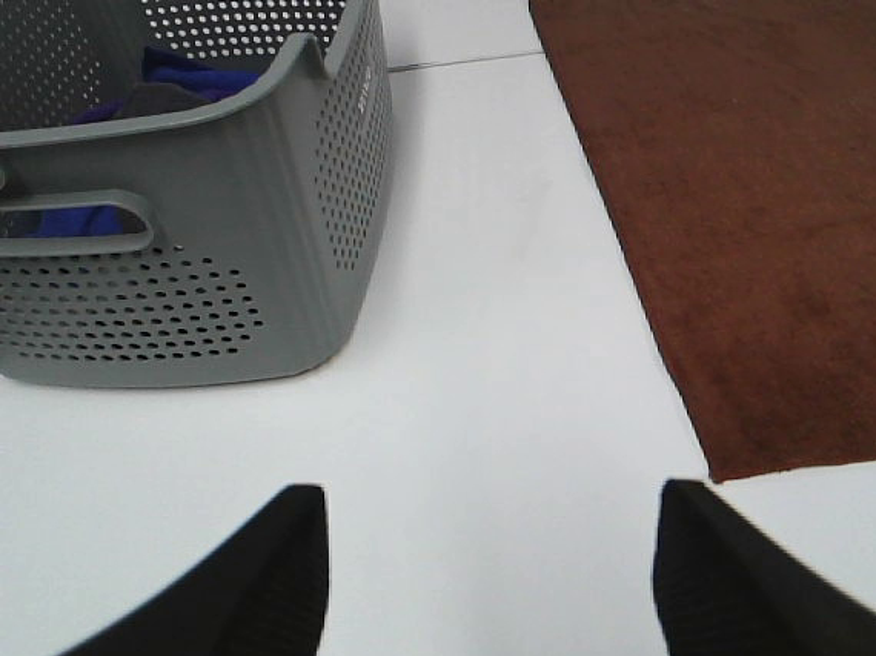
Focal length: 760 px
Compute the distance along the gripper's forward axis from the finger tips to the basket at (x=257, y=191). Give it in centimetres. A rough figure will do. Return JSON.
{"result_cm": 26}

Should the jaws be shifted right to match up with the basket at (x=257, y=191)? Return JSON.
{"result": false}

